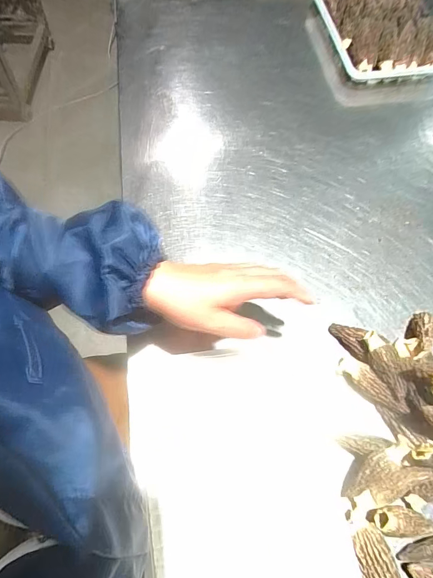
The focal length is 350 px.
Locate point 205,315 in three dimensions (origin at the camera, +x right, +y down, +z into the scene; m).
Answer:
(-0.011, 0.026, 0.331)

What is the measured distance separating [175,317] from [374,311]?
0.972ft

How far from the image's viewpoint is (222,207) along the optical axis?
0.541m

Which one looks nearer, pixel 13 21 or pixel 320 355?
pixel 320 355

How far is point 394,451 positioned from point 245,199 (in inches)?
15.16

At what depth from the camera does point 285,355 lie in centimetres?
47.4

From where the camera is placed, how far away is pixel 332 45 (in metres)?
0.743

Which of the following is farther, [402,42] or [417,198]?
[402,42]

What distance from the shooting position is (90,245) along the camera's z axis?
0.319 meters

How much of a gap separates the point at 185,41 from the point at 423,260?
610mm

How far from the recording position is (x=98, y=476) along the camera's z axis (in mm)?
205

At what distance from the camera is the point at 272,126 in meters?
0.641

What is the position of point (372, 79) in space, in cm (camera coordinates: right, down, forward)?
(27.9, -37.7, 69.0)

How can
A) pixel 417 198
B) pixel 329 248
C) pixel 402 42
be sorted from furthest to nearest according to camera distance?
1. pixel 402 42
2. pixel 417 198
3. pixel 329 248

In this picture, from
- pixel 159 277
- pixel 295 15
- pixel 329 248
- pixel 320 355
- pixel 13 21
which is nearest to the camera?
pixel 159 277

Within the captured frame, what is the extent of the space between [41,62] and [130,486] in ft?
7.725

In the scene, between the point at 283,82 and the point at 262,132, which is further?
the point at 283,82

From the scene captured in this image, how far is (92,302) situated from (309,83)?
0.611m

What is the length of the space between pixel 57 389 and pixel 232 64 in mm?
711

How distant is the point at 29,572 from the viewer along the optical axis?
0.149 meters

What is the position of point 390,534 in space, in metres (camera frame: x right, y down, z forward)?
(0.181, 0.257, 0.362)

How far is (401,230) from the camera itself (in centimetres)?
56.2

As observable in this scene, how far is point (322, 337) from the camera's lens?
481 millimetres
